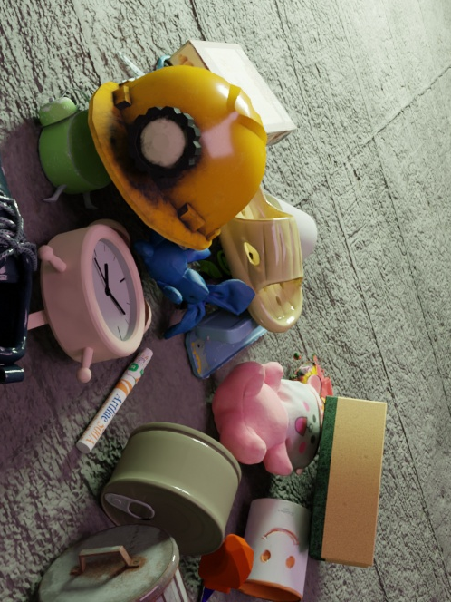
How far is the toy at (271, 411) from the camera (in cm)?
106.6
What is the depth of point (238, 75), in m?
1.04
